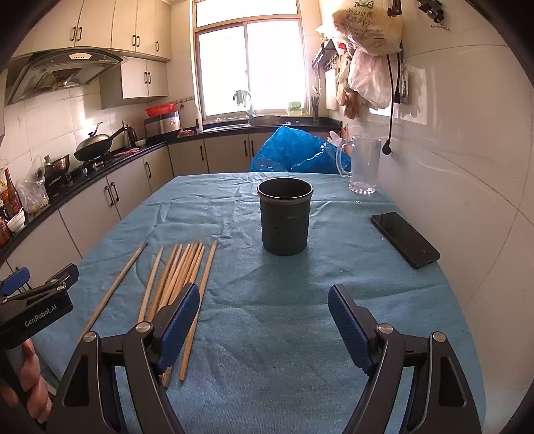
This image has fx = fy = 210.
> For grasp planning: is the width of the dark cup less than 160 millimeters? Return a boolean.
True
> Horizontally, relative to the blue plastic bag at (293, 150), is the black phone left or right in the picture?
Right
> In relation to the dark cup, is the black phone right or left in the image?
Right
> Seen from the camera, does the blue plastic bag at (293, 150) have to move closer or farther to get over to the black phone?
Closer
